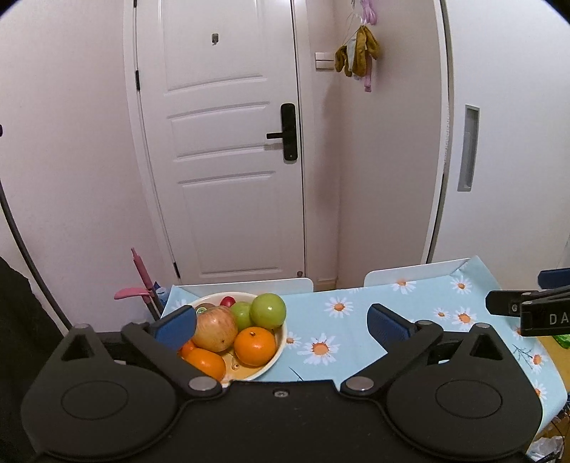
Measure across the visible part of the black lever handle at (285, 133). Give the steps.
Actual size ≈ 14.3 cm
Opposite edges: (266, 134), (297, 133)
Size in the image = √((297 − 266)² + (134 − 133)²) = 31 px
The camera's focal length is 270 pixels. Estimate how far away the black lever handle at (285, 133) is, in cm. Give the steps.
Distance from the camera = focal length × actual size / size in the image = 270 × 14.3 / 31 = 124.5 cm
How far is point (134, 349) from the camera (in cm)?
7.6
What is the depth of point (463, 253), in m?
0.592
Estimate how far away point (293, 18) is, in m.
0.890
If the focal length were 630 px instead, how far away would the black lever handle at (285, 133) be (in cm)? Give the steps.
Distance from the camera = focal length × actual size / size in the image = 630 × 14.3 / 31 = 290.6 cm
